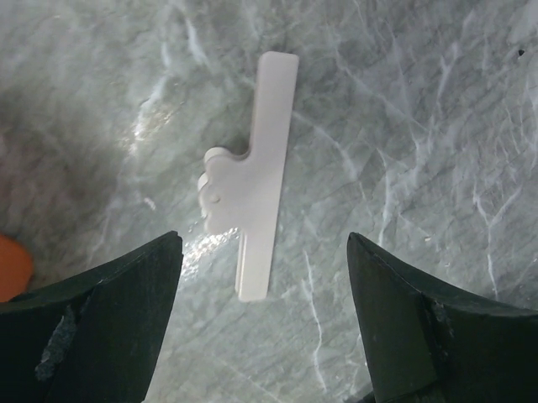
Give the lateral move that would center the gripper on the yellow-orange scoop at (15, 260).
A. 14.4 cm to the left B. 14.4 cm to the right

A

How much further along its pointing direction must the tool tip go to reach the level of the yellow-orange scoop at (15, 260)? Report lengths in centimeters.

1.1 cm.

